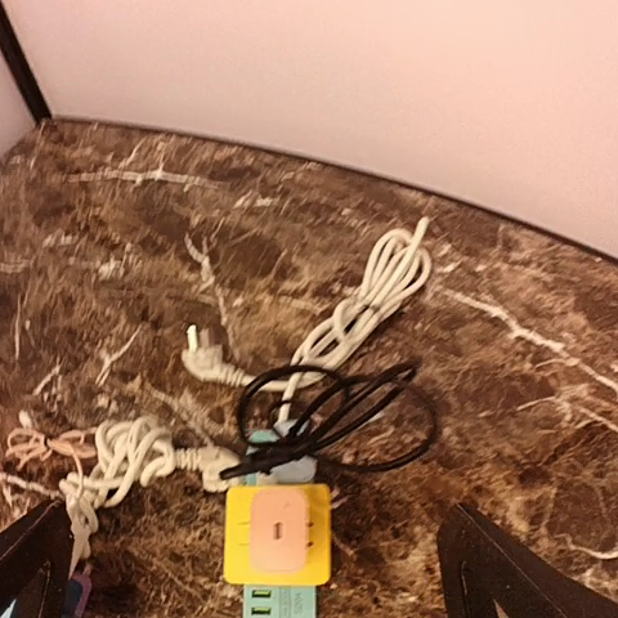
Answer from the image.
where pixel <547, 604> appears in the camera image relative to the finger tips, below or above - below
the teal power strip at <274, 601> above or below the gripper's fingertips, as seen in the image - below
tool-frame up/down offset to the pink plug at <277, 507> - down 0.096 m
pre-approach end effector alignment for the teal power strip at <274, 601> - right 0.012 m, down 0.197 m
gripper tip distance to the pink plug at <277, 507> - 0.130 m
